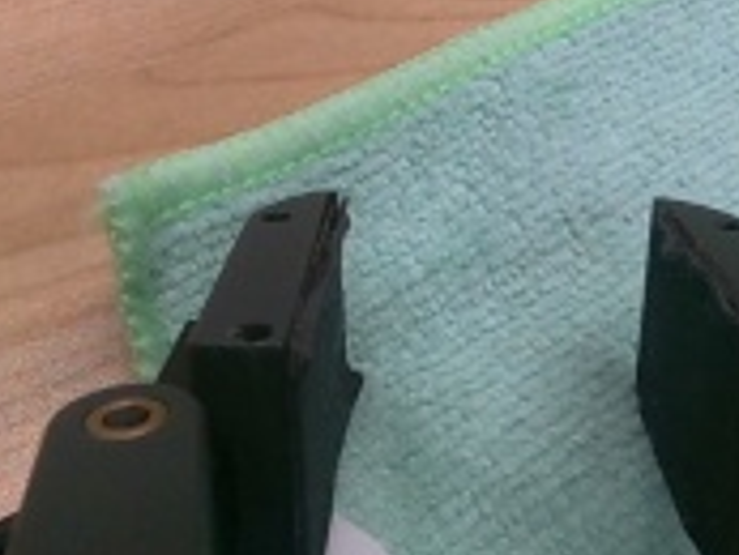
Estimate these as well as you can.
Question: closest to cam between the spot at pixel (284, 215) and the spot at pixel (254, 343)?
(A) the spot at pixel (254, 343)
(B) the spot at pixel (284, 215)
Answer: (A) the spot at pixel (254, 343)

Question: i need the depth for the spot at pixel (104, 266)
(A) 2.3 centimetres
(B) 11.1 centimetres
(C) 5.1 centimetres
Answer: (B) 11.1 centimetres

Question: Can you tell how much farther the camera is from the spot at pixel (638, 53) than from the spot at pixel (425, 138)?
Answer: 2.0 centimetres

Question: Out of the spot at pixel (335, 510) and the spot at pixel (454, 185), which one is the farther away?
(A) the spot at pixel (335, 510)
(B) the spot at pixel (454, 185)
Answer: (B) the spot at pixel (454, 185)

Question: How long would a straight line from the spot at pixel (284, 215) to the spot at pixel (638, 53) be?
(A) 7.5 centimetres
(B) 5.1 centimetres
(C) 3.5 centimetres
Answer: (A) 7.5 centimetres

